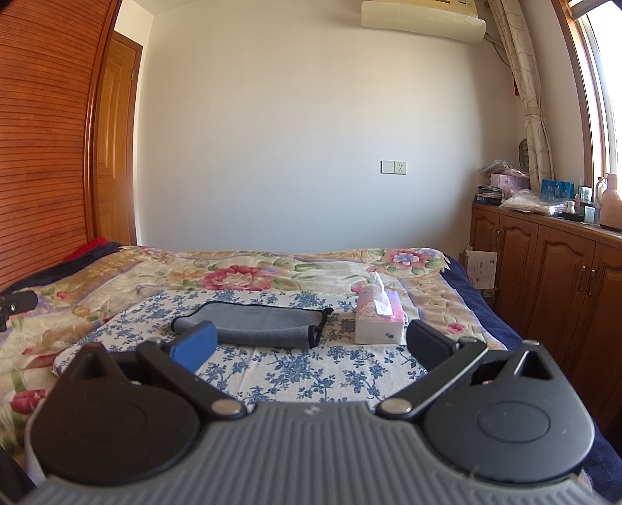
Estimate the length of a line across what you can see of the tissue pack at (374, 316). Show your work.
True size ≈ 8.8 cm
Edges: (355, 316), (404, 316)
Size in pixels = 404 - 355 = 49 px
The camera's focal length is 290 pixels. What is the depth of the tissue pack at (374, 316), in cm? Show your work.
Depth = focal length · true size / size in pixels = 290 · 8.8 / 49 = 52.1 cm
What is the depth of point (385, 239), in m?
1.853
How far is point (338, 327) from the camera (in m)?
0.580
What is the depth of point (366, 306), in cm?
53.8
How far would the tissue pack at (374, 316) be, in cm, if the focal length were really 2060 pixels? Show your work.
Depth = focal length · true size / size in pixels = 2060 · 8.8 / 49 = 370.0 cm
